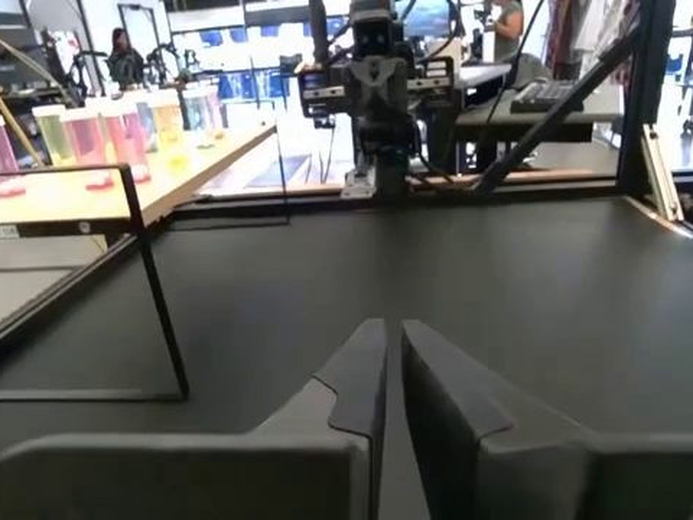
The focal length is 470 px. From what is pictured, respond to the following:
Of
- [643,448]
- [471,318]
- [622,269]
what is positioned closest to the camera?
[643,448]

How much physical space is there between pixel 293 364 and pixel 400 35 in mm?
413

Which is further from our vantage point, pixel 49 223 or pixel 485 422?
pixel 49 223

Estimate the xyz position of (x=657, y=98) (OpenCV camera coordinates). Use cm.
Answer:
(43.7, -22.6, 64.5)

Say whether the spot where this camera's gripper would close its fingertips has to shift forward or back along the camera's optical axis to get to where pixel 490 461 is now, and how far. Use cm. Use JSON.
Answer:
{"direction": "back", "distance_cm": 5.1}

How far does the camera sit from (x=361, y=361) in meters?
0.082

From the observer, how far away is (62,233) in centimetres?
31.4

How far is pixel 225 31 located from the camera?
3.946m

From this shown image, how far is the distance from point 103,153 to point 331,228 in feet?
1.159

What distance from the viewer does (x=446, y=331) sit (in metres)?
0.415

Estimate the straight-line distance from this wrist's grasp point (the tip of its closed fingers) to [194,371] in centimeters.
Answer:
32.7

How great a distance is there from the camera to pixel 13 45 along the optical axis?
4.109 metres

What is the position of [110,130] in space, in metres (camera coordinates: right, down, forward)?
(-0.190, -0.104, 0.378)

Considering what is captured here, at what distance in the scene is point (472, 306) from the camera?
17.64 inches

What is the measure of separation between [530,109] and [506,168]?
1.488ft

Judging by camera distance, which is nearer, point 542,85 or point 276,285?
point 276,285

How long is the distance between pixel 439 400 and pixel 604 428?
27.7cm

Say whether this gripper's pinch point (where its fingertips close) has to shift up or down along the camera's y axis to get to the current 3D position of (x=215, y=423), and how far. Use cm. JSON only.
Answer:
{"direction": "down", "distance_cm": 9.7}

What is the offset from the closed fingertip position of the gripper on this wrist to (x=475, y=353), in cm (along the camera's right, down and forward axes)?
(9.5, 5.7, 27.3)

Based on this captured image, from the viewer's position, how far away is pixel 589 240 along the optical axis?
0.566m

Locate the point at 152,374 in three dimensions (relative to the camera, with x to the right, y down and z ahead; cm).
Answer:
(-16.4, 9.7, 39.6)

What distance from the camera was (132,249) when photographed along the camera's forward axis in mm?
666

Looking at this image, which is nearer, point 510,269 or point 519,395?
point 519,395

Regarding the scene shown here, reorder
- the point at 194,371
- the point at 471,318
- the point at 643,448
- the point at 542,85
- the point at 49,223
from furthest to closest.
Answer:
the point at 542,85
the point at 471,318
the point at 194,371
the point at 49,223
the point at 643,448

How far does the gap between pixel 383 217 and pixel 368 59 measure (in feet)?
0.788

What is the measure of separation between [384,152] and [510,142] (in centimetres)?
49.9

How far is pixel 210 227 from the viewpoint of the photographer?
741 mm
